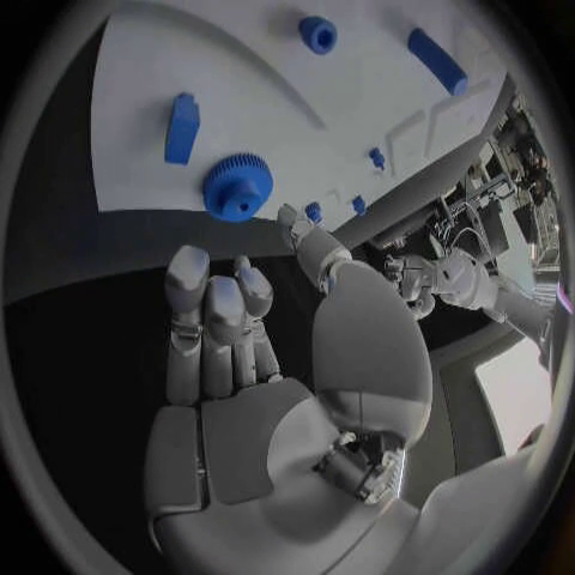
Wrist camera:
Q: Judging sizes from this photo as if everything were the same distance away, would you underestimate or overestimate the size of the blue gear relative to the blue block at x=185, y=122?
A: underestimate
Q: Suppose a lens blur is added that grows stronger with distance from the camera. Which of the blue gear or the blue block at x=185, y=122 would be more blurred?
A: the blue gear
